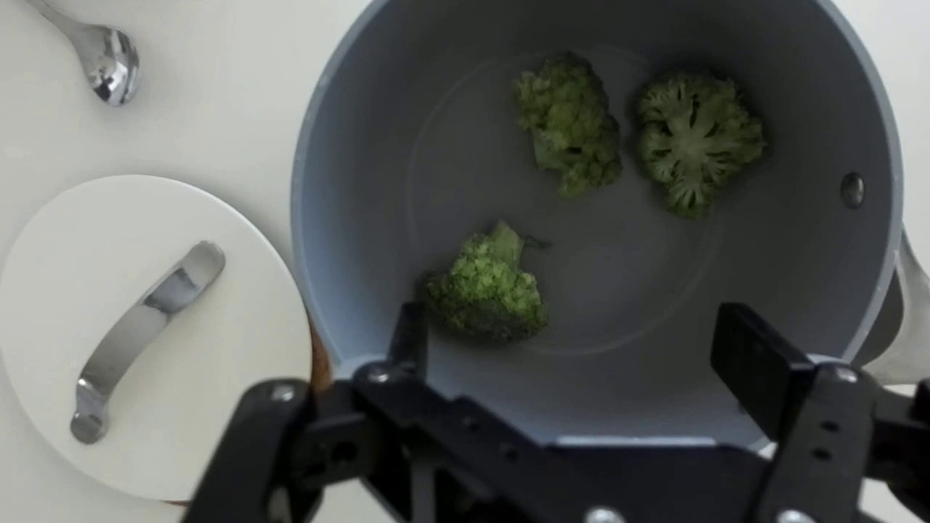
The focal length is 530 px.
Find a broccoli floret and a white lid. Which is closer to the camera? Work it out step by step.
Broccoli floret: pixel (569, 124), depth ≈ 23.7 cm
White lid: pixel (111, 233), depth ≈ 31.2 cm
Comparison: 23.7 < 31.2
Closer to the camera: broccoli floret
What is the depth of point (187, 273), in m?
0.297
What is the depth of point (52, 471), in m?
0.359
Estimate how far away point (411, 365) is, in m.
0.125
